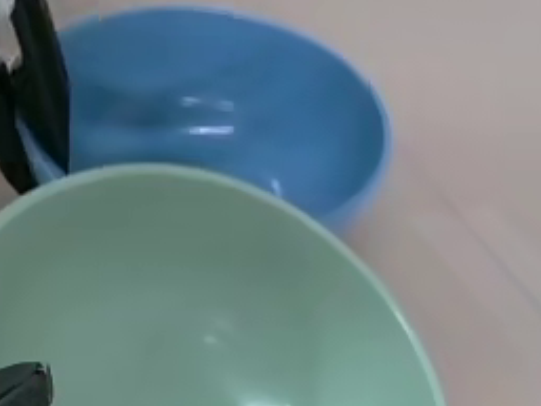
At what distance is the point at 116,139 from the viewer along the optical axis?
0.339 metres

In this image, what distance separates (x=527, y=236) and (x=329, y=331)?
0.667 ft

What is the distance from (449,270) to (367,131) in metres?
0.075

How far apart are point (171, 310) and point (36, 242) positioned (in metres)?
0.049

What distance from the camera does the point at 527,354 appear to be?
1.119 ft

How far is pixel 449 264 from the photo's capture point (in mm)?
370

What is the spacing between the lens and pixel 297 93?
0.360 metres

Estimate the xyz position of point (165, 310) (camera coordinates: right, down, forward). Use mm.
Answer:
(-30, 30, 232)

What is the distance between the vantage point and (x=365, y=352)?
0.761 feet

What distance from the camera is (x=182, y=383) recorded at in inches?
9.23

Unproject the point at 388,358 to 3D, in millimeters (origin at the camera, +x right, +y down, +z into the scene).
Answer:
(32, 43, 229)

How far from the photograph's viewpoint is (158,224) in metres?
0.224

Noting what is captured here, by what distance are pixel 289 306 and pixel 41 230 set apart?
7.5 cm

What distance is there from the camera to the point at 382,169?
0.315 meters

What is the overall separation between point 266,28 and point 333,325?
0.161 m

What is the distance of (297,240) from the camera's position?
23.1 centimetres

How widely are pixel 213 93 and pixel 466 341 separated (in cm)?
14.7

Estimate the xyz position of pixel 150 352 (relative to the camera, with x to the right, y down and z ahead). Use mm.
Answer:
(-34, 42, 231)
